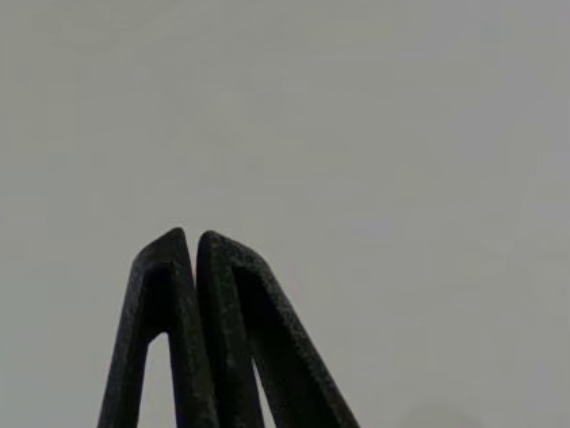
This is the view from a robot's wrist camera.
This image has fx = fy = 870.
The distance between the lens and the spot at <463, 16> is 32.3 centimeters.
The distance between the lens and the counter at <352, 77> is 30.3 centimeters.
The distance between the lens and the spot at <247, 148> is 28.2 centimeters.
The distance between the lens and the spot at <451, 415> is 23.2 centimeters.
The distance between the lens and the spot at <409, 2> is 32.7 centimeters.
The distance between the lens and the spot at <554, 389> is 23.9 centimeters.
